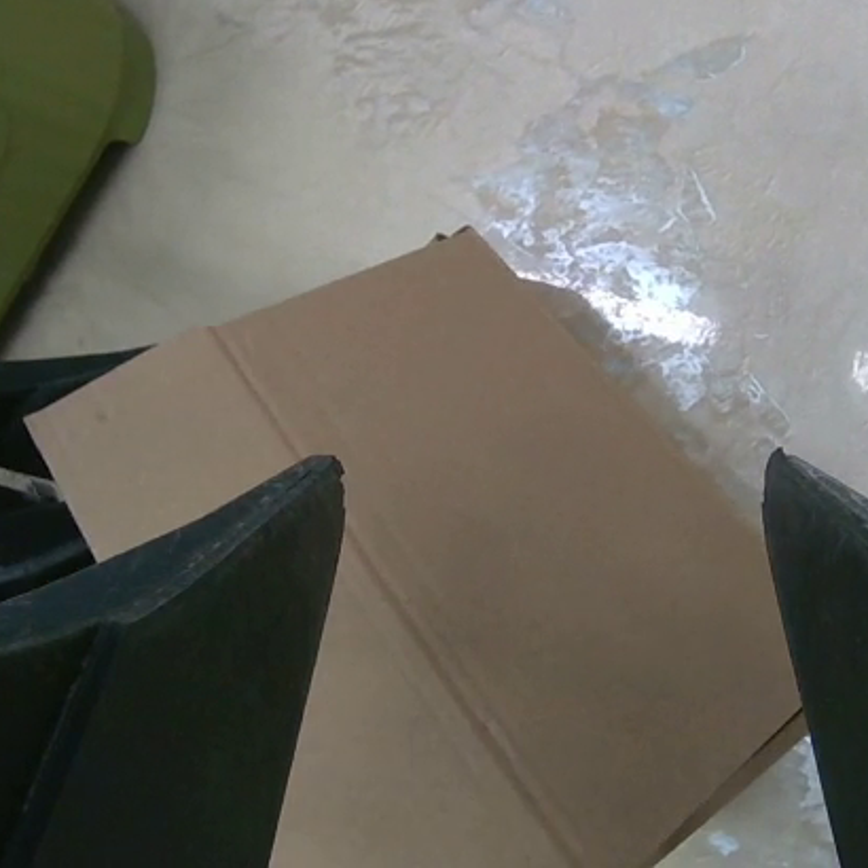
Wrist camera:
<question>how much distance between gripper fingers and the box at pixel 551,678</question>
<answer>I'd put it at 0.072 metres.</answer>
